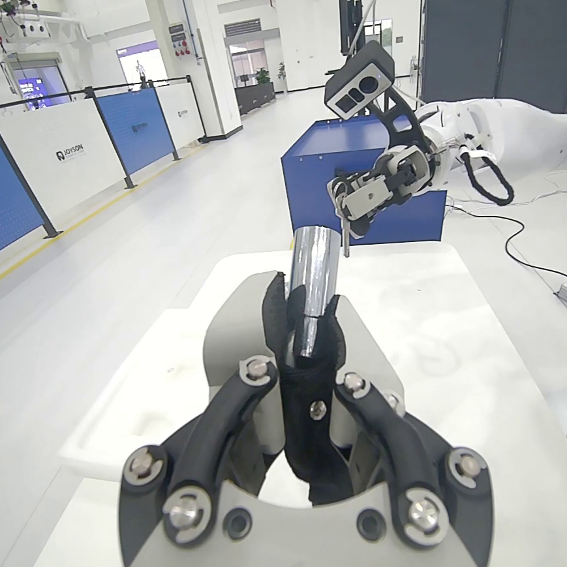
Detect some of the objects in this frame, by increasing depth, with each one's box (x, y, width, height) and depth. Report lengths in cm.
1. blue barrier panel: [281, 115, 165, 129], 80.3 cm
2. blue barrier panel: [97, 89, 77, 85], 417.3 cm
3. white barrier panel: [155, 82, 49, 67], 514.7 cm

